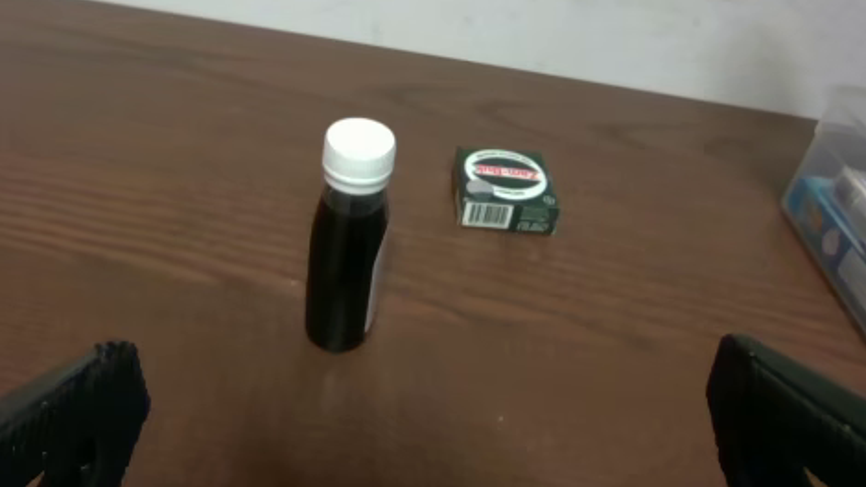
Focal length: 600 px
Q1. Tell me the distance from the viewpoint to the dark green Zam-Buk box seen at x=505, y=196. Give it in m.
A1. 0.381 m.

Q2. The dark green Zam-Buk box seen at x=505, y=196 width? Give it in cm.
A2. 6.4 cm.

